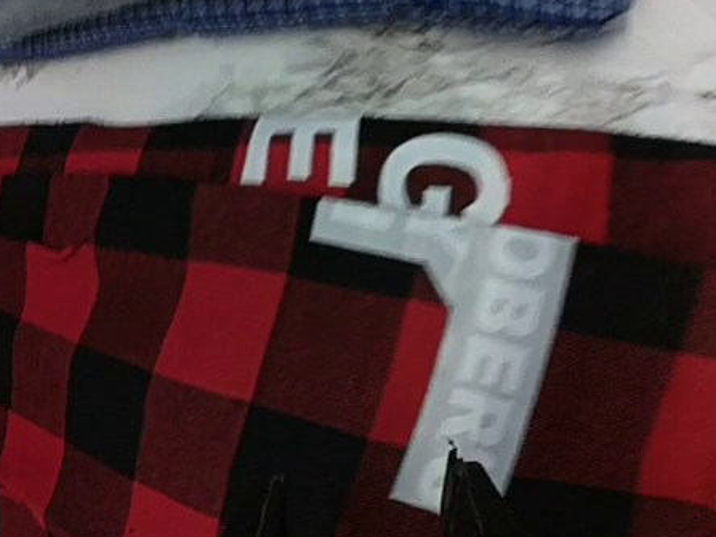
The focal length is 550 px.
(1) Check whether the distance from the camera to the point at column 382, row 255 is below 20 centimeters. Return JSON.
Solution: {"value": true}
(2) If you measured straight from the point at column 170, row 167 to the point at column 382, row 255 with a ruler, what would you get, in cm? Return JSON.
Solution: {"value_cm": 8.0}
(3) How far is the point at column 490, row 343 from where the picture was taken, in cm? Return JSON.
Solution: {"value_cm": 13.6}
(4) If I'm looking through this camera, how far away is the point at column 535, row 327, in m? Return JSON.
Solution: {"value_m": 0.133}
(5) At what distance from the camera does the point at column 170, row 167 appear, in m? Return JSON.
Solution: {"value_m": 0.175}
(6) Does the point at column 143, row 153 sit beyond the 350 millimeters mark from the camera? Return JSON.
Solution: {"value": false}
